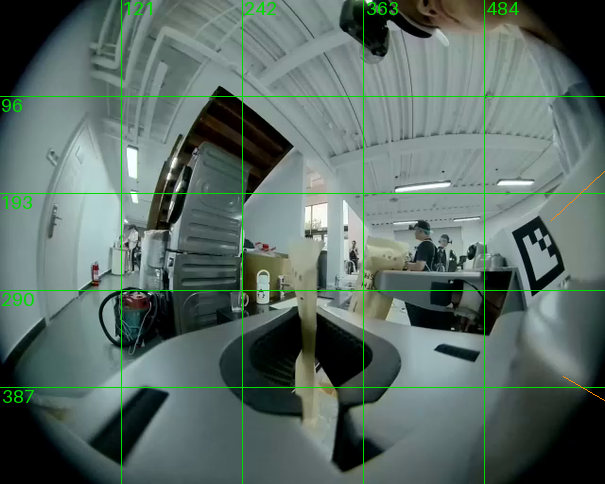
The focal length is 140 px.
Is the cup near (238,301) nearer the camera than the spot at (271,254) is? yes
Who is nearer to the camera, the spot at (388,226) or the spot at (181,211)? Closer: the spot at (181,211)
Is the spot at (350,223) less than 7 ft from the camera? no
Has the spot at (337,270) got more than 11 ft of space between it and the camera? no
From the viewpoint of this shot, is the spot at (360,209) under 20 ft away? yes
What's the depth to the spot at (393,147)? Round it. Maybe 6 ft.
